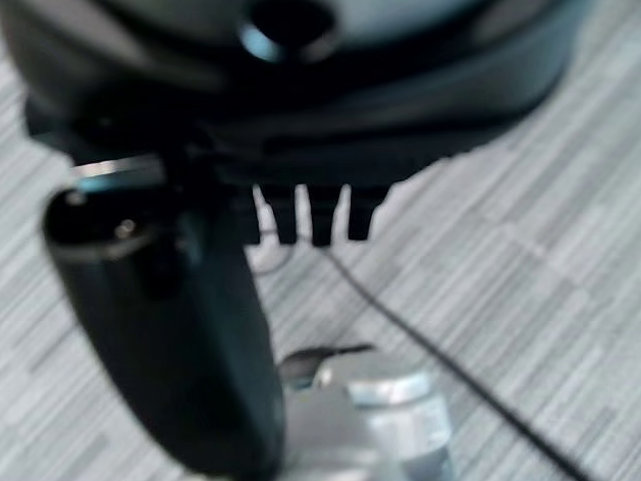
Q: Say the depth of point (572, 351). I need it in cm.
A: 56.7cm
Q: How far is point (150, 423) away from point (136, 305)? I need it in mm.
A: 38mm
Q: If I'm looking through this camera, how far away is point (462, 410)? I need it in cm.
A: 56.2cm
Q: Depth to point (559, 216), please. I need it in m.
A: 0.627m
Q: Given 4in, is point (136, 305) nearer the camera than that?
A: yes
